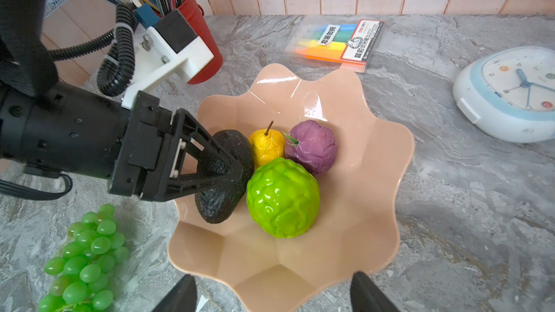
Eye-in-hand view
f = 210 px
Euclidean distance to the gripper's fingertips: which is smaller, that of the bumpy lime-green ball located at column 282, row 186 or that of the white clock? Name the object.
the bumpy lime-green ball

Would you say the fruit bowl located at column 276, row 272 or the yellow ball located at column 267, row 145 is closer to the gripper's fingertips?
the fruit bowl

